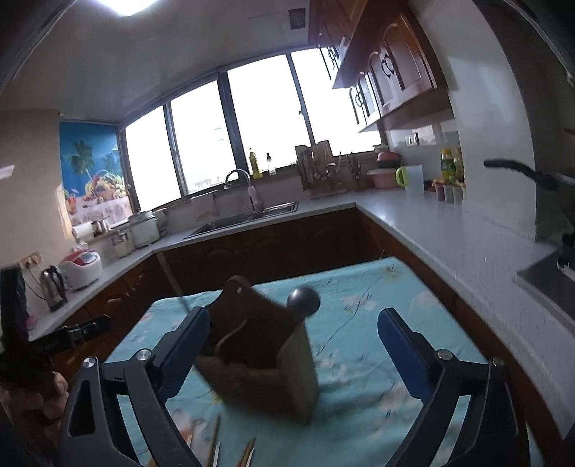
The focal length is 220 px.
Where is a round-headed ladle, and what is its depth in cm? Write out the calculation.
Pixel: (304, 300)
Edge pixels: (291, 292), (316, 312)
Span in the image = sqrt((316 - 291)^2 + (312 - 292)^2) = 32 px
Real span: about 3.3 cm
Depth = focal length * real span / span in the image = 220 * 3.3 / 32 = 22.7 cm
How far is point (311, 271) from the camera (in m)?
1.32
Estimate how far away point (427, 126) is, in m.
1.03
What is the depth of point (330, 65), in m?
1.36
